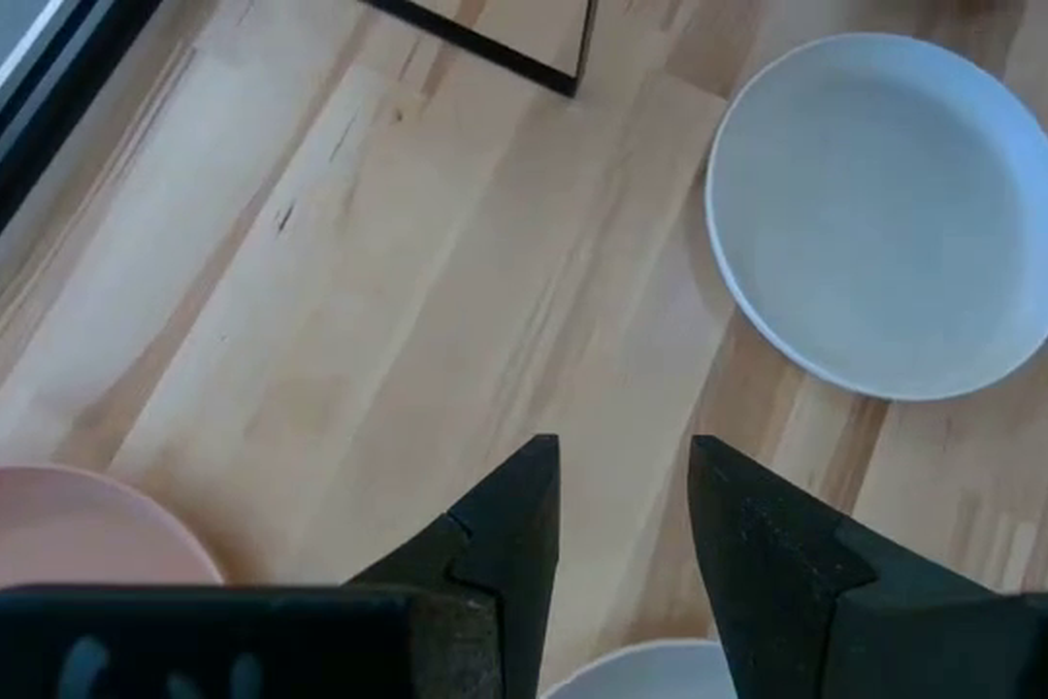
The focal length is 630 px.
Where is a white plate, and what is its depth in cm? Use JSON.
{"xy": [891, 202], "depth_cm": 32.4}
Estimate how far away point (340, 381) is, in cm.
28.4
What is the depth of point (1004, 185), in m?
0.330
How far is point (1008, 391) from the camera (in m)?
0.313
